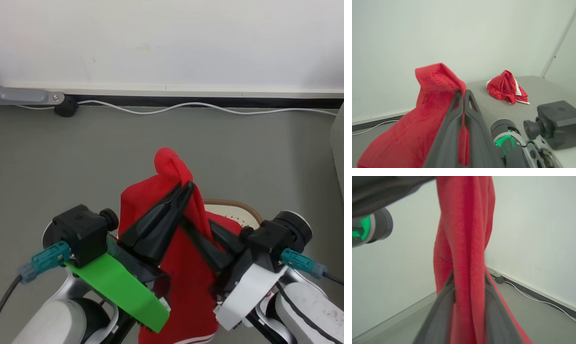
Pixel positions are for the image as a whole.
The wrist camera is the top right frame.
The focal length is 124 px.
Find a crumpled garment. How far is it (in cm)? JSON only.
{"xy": [504, 88], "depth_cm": 56.5}
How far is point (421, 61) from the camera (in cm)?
61.5
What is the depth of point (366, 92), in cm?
54.6
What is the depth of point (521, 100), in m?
0.549
